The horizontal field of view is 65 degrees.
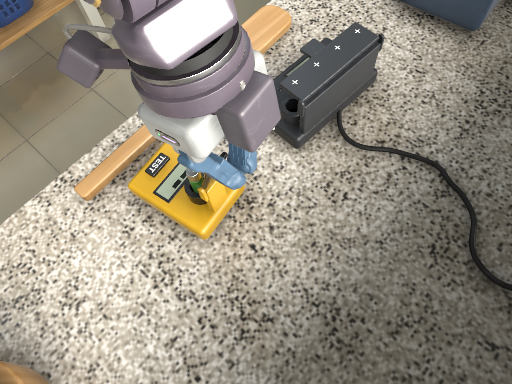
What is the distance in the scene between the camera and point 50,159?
154.3cm

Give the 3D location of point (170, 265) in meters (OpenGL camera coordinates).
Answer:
(-0.092, -0.079, -0.432)

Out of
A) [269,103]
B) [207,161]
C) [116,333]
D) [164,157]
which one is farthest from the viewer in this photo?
[164,157]

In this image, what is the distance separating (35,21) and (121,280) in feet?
4.99

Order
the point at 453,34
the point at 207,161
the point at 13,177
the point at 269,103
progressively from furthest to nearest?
the point at 13,177
the point at 453,34
the point at 207,161
the point at 269,103

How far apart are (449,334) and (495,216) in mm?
141

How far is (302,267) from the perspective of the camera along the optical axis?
16.60 inches

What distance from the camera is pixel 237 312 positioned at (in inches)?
15.97

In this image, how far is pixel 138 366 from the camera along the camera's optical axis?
389 millimetres

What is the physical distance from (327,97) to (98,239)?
30.3cm

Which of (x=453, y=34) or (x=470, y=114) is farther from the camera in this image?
(x=453, y=34)

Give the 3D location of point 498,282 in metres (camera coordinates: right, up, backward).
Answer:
(0.235, -0.088, -0.387)

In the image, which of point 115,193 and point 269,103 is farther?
point 115,193

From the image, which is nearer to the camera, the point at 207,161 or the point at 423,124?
the point at 207,161

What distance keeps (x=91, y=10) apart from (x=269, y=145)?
5.034 ft

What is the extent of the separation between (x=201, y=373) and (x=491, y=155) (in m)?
0.40

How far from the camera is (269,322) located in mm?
399

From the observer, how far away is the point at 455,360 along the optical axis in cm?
37.4

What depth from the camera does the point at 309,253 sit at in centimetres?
42.8

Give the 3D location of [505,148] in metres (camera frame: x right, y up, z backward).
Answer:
(0.292, 0.051, -0.468)

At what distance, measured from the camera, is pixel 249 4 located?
185.3 centimetres

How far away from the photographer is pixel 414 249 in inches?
16.63

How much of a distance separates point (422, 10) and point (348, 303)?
1.394 ft
